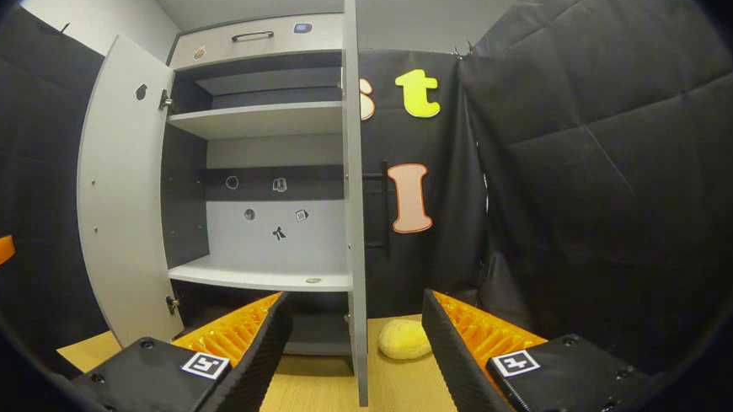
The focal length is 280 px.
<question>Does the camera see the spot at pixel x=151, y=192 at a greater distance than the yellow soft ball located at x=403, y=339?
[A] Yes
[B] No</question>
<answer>B</answer>
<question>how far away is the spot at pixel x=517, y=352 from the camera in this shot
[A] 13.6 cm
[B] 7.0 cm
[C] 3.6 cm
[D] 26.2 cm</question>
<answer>B</answer>
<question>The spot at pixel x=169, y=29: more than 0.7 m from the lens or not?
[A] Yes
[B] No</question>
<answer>A</answer>
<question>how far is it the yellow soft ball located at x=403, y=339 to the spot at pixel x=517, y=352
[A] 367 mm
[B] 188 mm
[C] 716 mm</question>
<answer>C</answer>
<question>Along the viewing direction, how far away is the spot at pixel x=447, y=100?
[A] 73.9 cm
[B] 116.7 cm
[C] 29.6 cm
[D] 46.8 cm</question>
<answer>B</answer>
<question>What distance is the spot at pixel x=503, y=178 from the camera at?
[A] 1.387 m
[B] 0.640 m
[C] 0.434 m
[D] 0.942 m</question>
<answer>D</answer>
